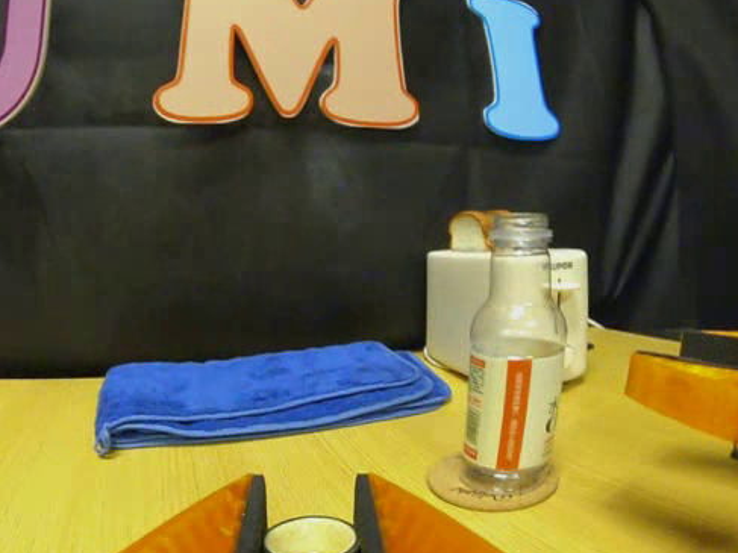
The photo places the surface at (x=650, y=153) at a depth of 77.1 centimetres.
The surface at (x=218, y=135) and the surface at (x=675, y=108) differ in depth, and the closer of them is the surface at (x=218, y=135).
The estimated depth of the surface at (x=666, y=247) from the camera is 81.4 centimetres.
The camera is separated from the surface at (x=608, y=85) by 75.5 centimetres.
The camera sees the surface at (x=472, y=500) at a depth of 26.1 centimetres.
